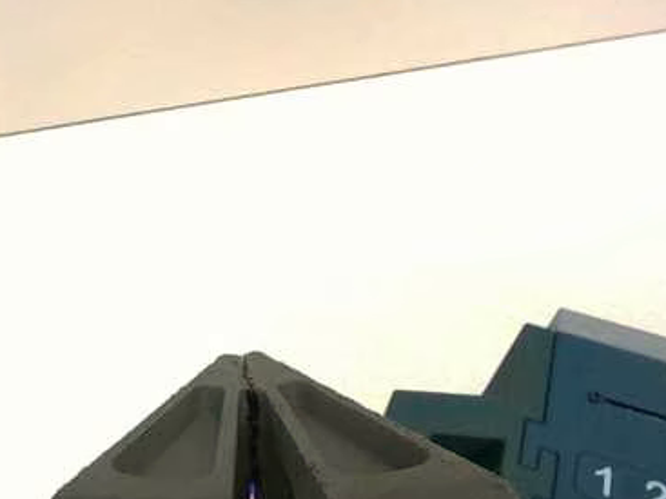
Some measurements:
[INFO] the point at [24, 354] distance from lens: 34.2 cm
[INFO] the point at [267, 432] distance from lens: 11.6 cm
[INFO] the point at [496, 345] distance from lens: 38.0 cm
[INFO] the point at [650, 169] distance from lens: 45.7 cm
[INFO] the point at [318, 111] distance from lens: 45.4 cm
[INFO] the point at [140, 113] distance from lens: 43.6 cm
